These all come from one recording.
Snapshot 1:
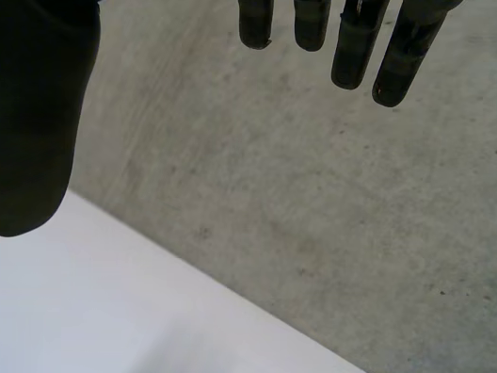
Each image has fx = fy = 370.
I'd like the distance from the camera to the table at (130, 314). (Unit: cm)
53.2 centimetres, roughly.

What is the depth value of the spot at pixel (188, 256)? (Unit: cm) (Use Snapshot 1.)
Approximately 74.4 centimetres.

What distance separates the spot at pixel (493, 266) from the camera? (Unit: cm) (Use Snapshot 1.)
It's 65.3 centimetres away.

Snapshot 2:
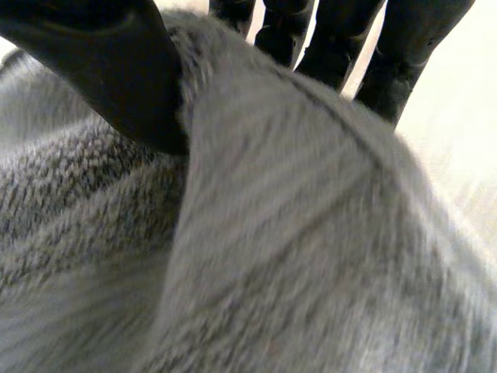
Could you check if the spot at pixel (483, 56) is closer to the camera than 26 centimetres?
no

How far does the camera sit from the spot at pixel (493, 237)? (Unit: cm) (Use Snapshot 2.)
52.9 centimetres from the camera.

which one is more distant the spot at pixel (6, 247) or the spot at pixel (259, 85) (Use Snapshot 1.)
the spot at pixel (259, 85)

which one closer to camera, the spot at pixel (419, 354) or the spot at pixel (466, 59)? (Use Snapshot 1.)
It looks like the spot at pixel (466, 59) is nearer.

